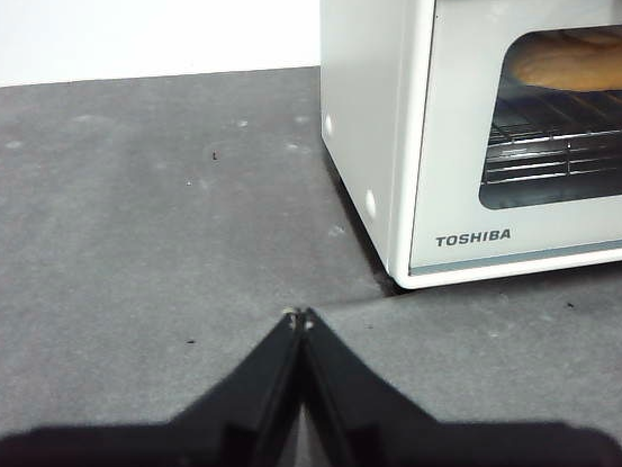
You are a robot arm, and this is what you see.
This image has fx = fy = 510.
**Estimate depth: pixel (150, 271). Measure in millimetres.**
334

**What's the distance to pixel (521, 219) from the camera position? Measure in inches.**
10.4

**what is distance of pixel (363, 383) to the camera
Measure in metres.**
0.091

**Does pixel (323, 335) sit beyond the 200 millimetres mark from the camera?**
No.

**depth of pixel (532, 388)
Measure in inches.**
10.0

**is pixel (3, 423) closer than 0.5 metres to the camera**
Yes.

